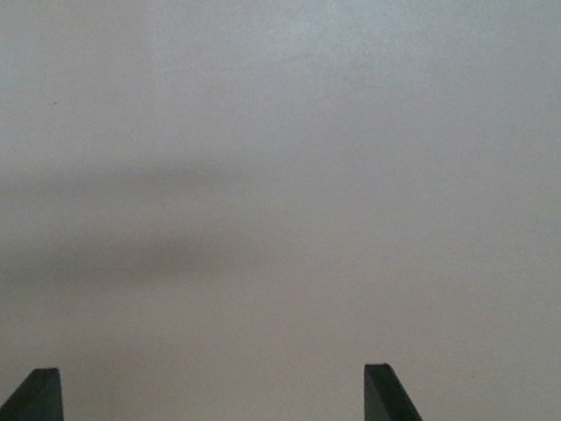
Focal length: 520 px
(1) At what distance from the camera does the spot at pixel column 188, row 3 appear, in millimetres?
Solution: 541 millimetres
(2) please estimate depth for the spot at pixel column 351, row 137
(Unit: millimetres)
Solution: 589 millimetres
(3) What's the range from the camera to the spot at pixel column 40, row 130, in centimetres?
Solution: 56.4 centimetres
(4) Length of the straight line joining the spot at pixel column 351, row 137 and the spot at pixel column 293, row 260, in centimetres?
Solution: 16.1 centimetres
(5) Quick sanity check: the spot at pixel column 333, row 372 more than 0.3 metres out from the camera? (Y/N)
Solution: Y
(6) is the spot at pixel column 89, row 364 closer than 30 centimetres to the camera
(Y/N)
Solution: N
